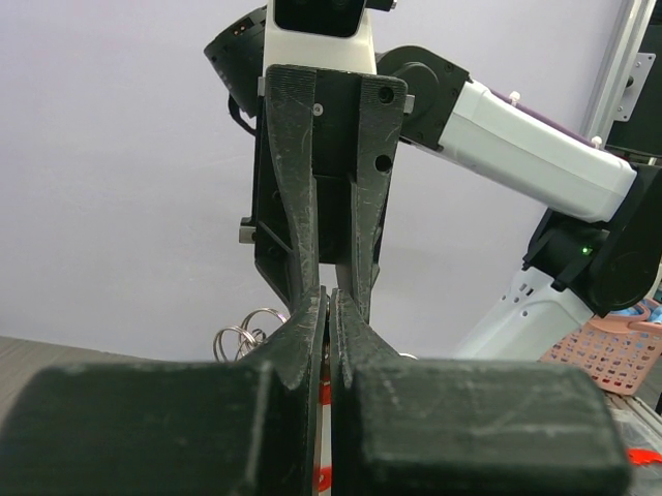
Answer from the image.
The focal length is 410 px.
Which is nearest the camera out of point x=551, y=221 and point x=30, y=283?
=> point x=551, y=221
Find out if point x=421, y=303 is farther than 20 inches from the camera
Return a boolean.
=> true
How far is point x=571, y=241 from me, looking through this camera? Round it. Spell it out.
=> fourteen inches
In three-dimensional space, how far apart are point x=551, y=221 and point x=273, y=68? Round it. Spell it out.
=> twelve inches
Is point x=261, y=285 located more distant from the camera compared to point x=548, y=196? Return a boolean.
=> true
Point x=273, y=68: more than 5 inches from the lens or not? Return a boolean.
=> true
